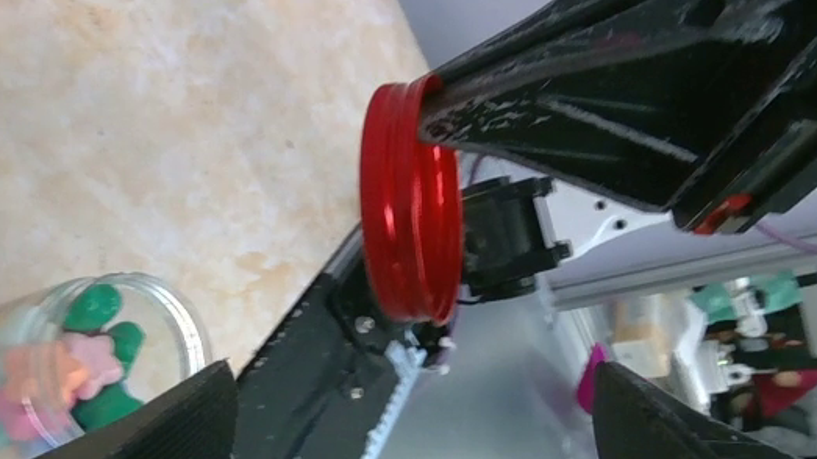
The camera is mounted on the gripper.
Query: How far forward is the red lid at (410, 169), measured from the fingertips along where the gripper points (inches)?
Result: 1.6 inches
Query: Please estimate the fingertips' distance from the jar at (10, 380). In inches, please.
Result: 5.4 inches
